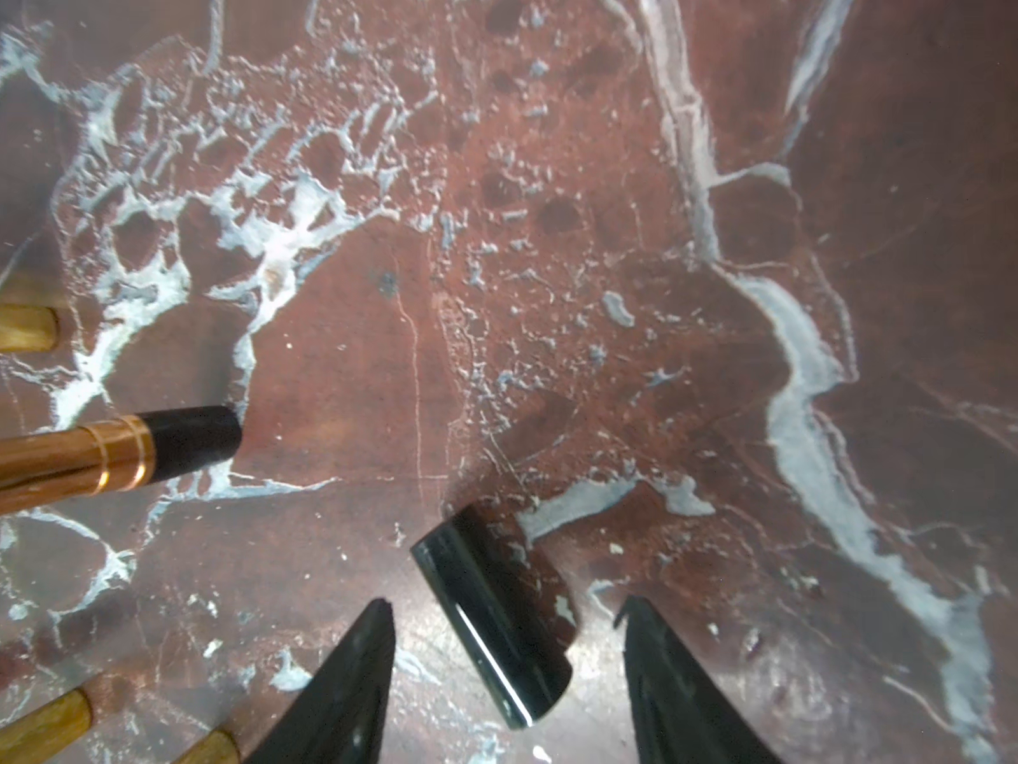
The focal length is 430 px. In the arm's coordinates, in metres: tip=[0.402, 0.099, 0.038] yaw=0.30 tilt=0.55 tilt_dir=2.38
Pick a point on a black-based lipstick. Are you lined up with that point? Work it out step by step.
Black-based lipstick: at (70, 463)
Where the gripper would land: (533, 574)
Offset right in the picture ≈ -0.107 m
Offset up in the picture ≈ 0.031 m
Picture right, in the arm's axes = (cos(yaw), sin(yaw)) = (cos(0.30), sin(0.30)) = (0.955, 0.296)
Picture up, in the arm's axes = (-sin(yaw), cos(yaw)) = (-0.296, 0.955)
Move = offset right × picture right + offset up × picture up = -0.107 × (0.955, 0.296) + 0.031 × (-0.296, 0.955) = (-0.111, -0.002) m
New position = tip + move = (0.402, 0.099) + (-0.111, -0.002) = (0.291, 0.097) m
Distance to move = √((-0.111)² + (-0.002)²) = 0.111 m
Lined up (within 0.02 m)? 0.111 ≥ 0.02, so no
